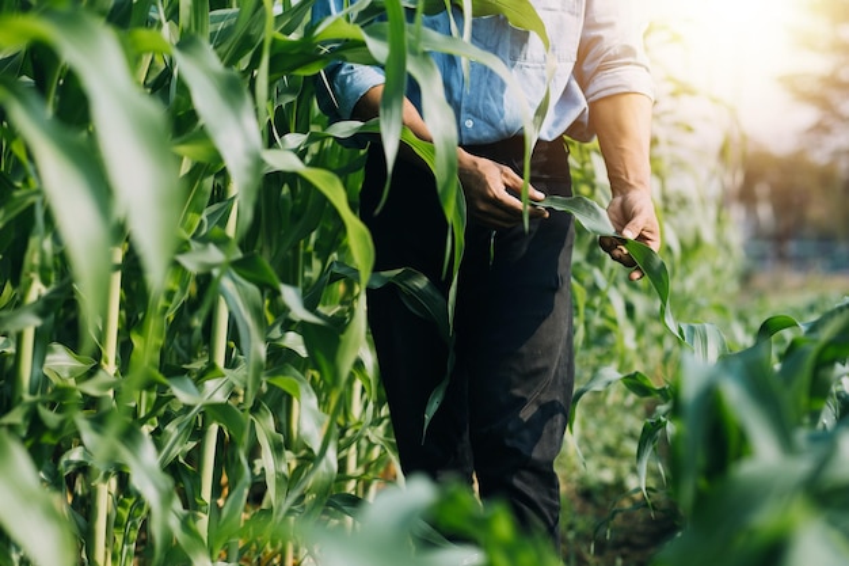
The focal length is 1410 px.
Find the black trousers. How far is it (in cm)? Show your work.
Location: (488, 337)
Opposite edges: (467, 149), (521, 521)
Span in pixels = sqrt((521 - 467)^2 + (521 - 149)^2) = 376 px
Physical span: about 67.7 cm
Depth = focal length * physical span / span in pixels = 1410 * 67.7 / 376 = 253.9 cm
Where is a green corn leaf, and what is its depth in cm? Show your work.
Location: (120, 130)
Opposite edges: (63, 11), (163, 280)
Span in pixels = sqrt((163 - 63)^2 + (280 - 11)^2) = 287 px
Physical span: about 31.4 cm
Depth = focal length * physical span / span in pixels = 1410 * 31.4 / 287 = 154.3 cm
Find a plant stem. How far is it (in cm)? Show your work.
Location: (220, 361)
Opposite edges: (206, 540), (231, 182)
Span in pixels = sqrt((231 - 206)^2 + (540 - 182)^2) = 359 px
Physical span: about 60.1 cm
Depth = focal length * physical span / span in pixels = 1410 * 60.1 / 359 = 236.0 cm
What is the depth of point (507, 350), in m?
2.520
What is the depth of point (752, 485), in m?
1.551
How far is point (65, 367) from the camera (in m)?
2.170
